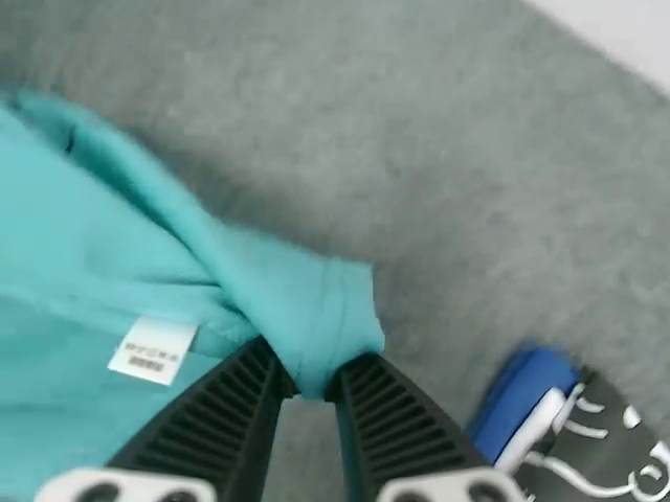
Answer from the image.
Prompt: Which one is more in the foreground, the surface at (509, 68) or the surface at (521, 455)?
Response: surface at (521, 455)

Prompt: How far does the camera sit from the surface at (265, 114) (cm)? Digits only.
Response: 24.4

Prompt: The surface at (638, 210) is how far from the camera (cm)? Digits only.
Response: 32.8

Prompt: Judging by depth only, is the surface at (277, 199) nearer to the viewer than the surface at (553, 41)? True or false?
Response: True

